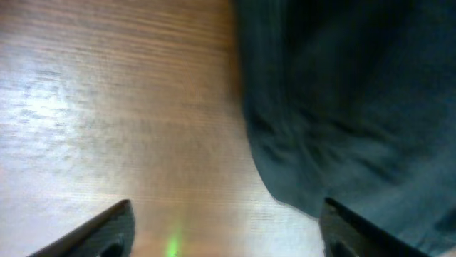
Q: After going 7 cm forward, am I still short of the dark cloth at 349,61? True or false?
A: false
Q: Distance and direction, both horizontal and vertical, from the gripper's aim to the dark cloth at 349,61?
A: right by 5.3 cm and up by 5.5 cm
